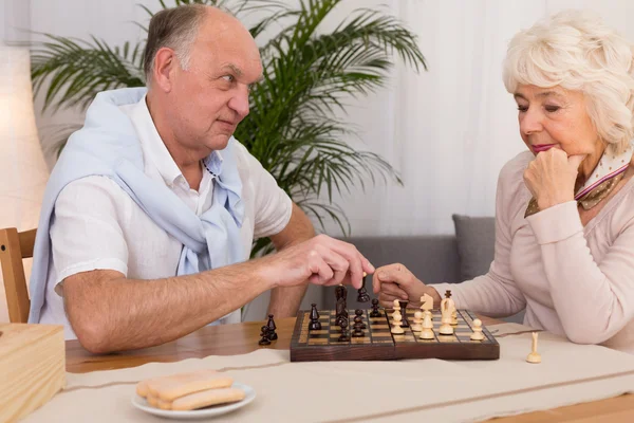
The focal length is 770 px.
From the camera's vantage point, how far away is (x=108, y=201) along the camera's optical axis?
186 centimetres

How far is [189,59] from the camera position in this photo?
211 cm

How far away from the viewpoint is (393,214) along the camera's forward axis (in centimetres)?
444

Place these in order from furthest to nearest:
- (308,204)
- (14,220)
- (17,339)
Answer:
(308,204) → (14,220) → (17,339)

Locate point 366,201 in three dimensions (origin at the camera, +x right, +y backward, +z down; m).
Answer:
(0.28, -4.38, -0.06)

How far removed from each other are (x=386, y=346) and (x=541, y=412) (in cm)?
35

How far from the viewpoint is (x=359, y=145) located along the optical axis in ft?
14.2

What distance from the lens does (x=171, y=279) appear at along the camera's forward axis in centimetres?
167

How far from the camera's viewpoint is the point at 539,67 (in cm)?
190

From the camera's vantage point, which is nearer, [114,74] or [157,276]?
[157,276]

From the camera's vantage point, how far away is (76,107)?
375cm

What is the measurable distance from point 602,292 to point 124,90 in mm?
1430

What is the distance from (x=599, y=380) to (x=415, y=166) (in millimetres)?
3127

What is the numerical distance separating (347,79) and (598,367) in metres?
2.34

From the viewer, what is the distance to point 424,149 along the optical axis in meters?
4.43

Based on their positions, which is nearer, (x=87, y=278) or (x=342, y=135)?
(x=87, y=278)

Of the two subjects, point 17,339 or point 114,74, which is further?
point 114,74

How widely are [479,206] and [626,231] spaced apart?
275cm

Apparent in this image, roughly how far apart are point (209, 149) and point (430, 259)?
2.21 m

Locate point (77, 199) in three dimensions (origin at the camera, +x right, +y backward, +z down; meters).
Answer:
(-0.56, -1.82, -0.03)

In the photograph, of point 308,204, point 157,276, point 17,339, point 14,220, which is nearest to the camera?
point 17,339

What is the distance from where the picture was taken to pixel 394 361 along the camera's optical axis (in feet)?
4.79

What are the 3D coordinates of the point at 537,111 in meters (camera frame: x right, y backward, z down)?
(0.56, -1.96, -0.25)
